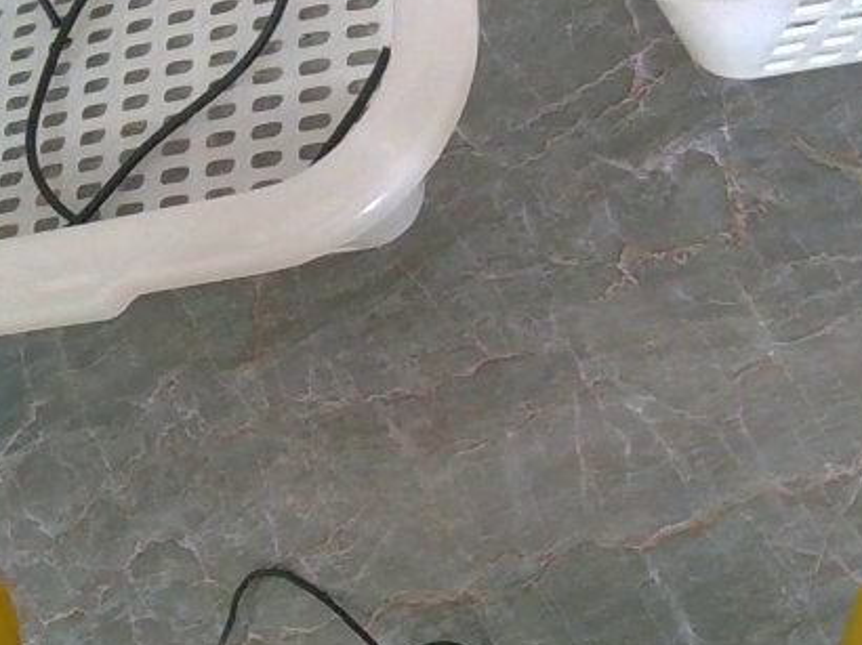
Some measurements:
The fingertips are 12.0 centimetres off the table.
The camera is 21.5 centimetres above the table.
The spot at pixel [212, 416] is 0.0 centimetres above the table.
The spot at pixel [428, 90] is 10.6 centimetres above the table.
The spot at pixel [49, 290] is 10.5 centimetres above the table.
